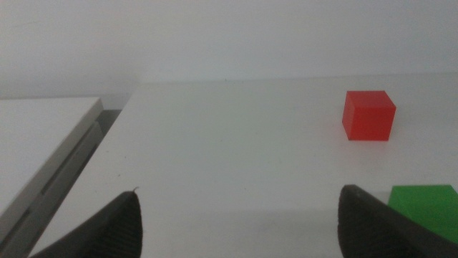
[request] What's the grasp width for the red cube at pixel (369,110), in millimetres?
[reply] about 63 millimetres
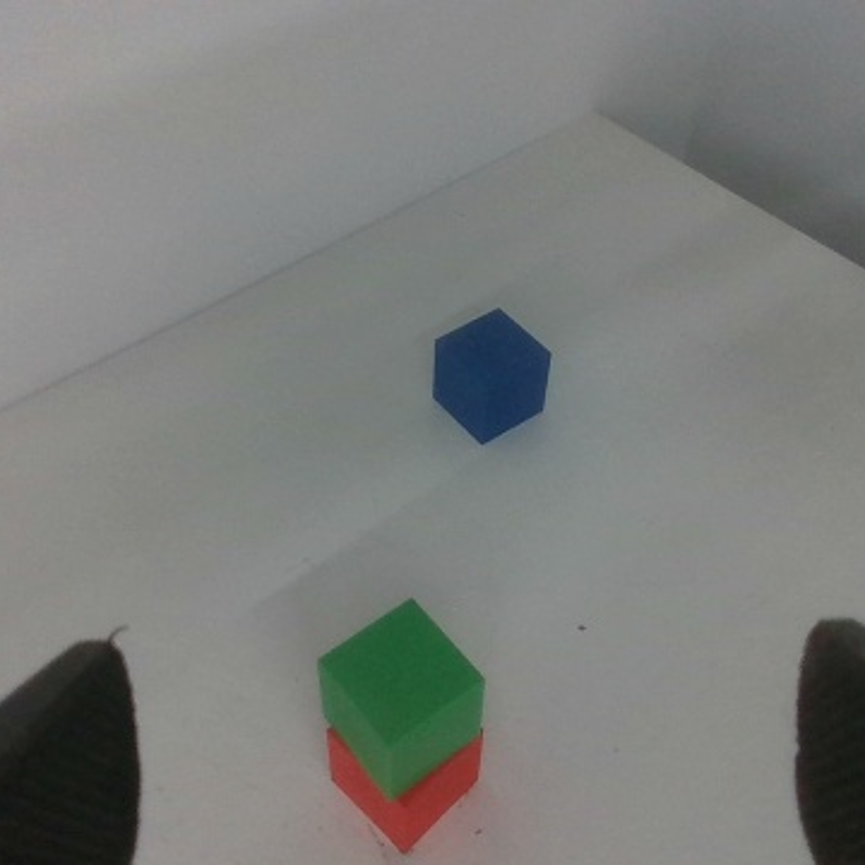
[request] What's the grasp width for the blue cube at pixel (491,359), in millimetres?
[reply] about 71 millimetres
